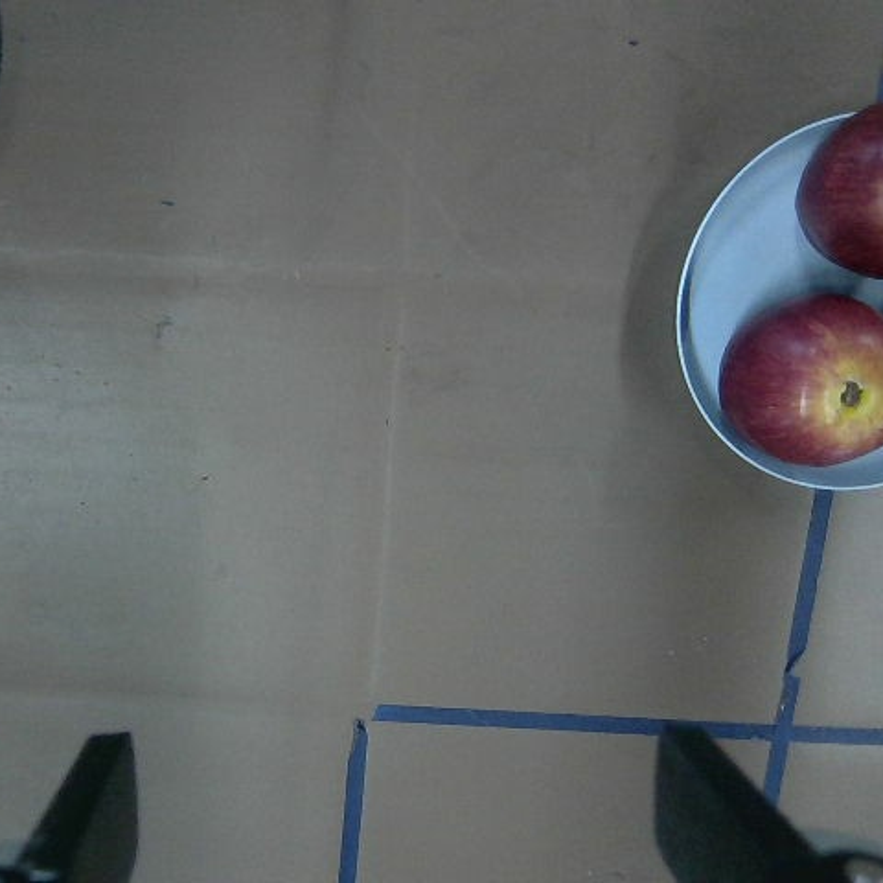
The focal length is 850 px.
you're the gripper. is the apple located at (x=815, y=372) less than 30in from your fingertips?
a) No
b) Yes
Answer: b)
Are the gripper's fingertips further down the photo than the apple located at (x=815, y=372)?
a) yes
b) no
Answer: a)
